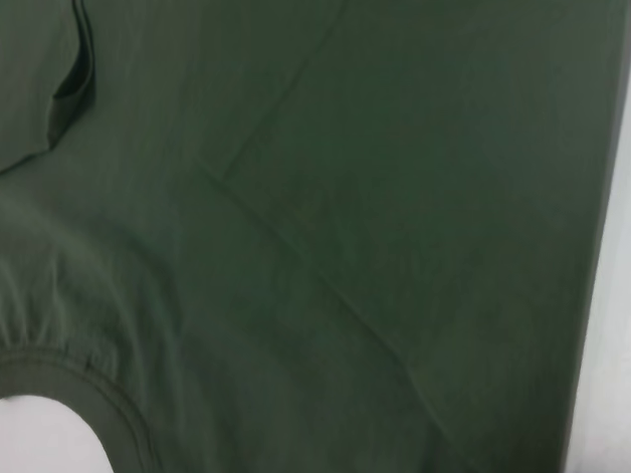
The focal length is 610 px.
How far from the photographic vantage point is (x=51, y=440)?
34.1 centimetres

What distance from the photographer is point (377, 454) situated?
0.23 metres

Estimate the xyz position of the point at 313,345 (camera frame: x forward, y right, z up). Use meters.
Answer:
(0.247, -0.001, -0.045)

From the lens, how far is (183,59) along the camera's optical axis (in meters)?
0.32

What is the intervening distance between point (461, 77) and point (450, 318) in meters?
0.09

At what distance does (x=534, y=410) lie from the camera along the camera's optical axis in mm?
197

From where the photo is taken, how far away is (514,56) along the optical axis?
21.2cm

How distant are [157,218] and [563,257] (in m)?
0.20

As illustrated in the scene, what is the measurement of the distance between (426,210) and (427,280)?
2.6cm

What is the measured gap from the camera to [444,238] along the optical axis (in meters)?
0.22

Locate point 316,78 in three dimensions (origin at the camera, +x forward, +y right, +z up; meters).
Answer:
(0.263, 0.000, 0.068)

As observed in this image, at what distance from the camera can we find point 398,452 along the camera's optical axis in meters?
0.22

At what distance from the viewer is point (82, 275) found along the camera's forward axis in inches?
13.42

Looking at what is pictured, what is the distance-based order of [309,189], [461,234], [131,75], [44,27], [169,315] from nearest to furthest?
[461,234]
[309,189]
[169,315]
[131,75]
[44,27]

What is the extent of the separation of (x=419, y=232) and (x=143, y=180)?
0.16 metres

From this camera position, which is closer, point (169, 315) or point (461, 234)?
point (461, 234)

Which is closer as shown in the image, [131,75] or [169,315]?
[169,315]
